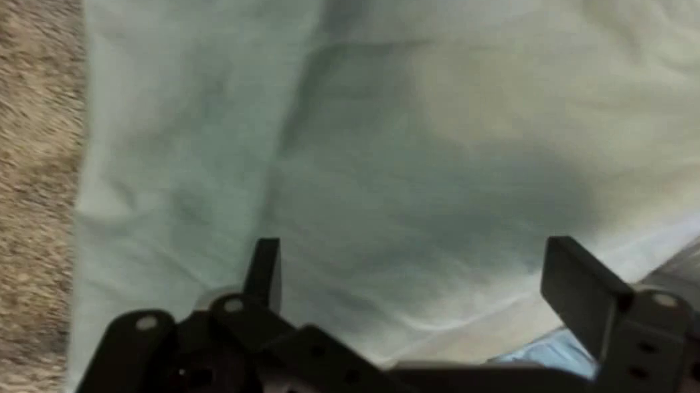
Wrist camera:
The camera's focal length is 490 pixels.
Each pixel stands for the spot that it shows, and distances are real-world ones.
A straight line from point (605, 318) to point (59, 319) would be 185 millimetres long.
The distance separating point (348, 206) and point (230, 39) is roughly 75 millimetres.
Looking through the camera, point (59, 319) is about 183 millimetres away.
